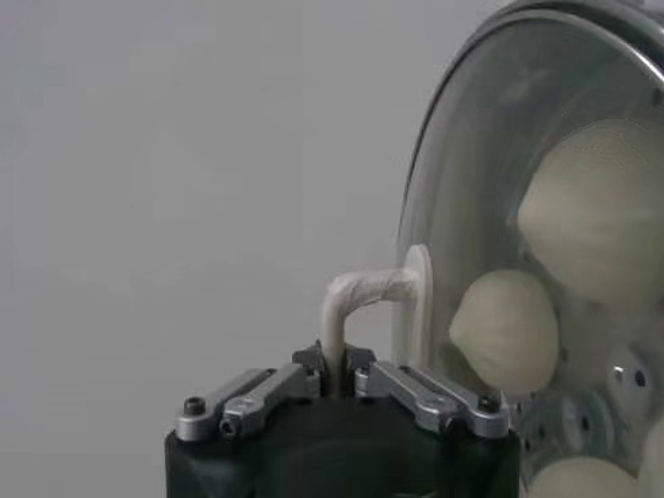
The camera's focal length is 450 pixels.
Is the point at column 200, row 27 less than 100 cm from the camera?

yep

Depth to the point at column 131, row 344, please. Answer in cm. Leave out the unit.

48.4

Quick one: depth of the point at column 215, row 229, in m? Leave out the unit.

0.484

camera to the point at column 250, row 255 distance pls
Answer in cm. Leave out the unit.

48.9

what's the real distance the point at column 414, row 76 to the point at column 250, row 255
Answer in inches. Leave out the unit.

10.4

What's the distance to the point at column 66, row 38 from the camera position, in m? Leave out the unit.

0.458

